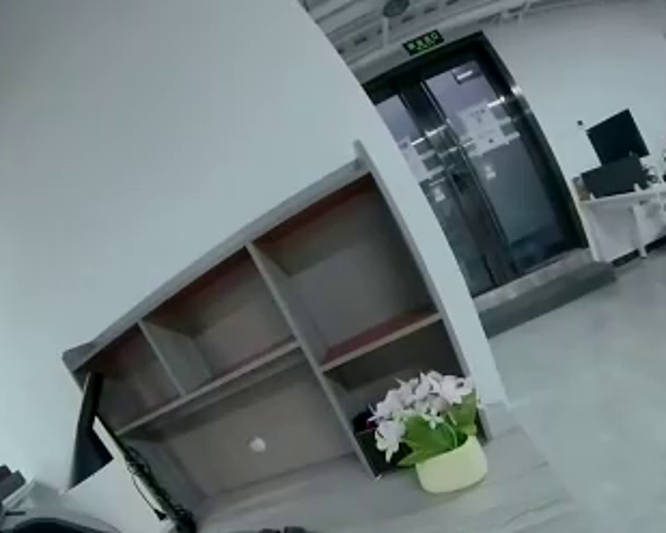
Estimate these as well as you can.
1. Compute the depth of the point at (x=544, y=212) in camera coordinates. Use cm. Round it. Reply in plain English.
It's 324 cm away.
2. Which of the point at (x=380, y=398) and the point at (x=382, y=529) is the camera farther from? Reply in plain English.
The farther one is the point at (x=380, y=398).
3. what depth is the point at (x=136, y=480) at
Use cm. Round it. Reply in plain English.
The depth is 62 cm.
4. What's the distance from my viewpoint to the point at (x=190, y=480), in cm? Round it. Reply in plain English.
79 cm, roughly.
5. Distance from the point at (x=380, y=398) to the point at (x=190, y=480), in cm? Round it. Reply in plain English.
Roughly 66 cm.
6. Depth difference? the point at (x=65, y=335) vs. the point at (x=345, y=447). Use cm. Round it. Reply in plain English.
Just about 13 cm.
